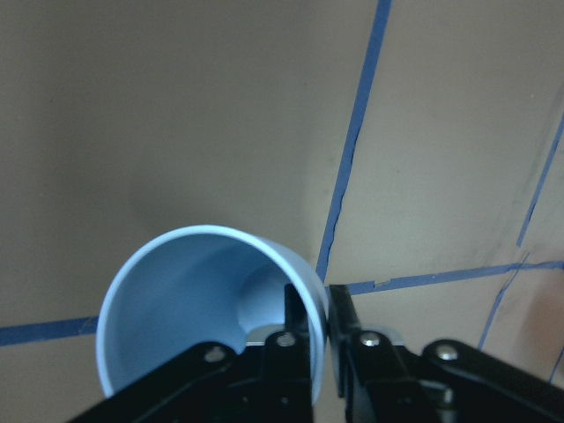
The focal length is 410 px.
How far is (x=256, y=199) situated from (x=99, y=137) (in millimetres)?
86

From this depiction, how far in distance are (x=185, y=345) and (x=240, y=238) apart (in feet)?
0.213

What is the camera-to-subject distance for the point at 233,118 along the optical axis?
0.205 meters

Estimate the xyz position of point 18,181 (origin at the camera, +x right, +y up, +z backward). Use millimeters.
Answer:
(-109, 12, -166)

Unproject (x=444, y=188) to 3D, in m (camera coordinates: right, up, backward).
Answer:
(0.118, 0.017, -0.314)

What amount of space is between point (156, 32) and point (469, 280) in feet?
1.098

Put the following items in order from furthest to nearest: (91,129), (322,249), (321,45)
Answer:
(322,249)
(321,45)
(91,129)

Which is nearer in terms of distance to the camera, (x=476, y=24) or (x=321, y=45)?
(x=321, y=45)

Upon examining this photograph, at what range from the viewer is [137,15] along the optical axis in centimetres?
16.8

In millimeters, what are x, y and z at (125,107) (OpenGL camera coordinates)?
(-71, 44, -178)

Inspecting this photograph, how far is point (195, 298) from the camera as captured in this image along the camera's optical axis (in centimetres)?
19.2

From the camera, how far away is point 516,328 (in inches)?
18.66

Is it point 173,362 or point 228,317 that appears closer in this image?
point 173,362

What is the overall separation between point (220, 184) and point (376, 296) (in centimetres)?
16.5

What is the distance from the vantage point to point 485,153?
0.327m

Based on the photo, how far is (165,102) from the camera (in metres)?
0.186

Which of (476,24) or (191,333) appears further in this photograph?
(476,24)

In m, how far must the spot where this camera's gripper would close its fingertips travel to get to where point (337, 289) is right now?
0.011

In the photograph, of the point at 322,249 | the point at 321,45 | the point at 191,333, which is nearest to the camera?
the point at 191,333

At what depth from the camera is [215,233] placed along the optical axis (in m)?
0.163

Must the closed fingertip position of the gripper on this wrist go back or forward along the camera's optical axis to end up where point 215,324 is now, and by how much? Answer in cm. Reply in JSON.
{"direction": "forward", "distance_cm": 4.9}

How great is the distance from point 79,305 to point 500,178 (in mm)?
326

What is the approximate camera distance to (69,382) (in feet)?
0.684

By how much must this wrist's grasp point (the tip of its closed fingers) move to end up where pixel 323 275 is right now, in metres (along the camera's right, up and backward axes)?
(0.012, -0.005, -0.118)

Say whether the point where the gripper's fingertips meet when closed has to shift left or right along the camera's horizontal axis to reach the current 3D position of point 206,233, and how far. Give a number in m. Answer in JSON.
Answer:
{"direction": "left", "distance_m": 0.046}

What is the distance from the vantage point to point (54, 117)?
16.5 centimetres

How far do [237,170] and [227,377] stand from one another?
13.0 cm
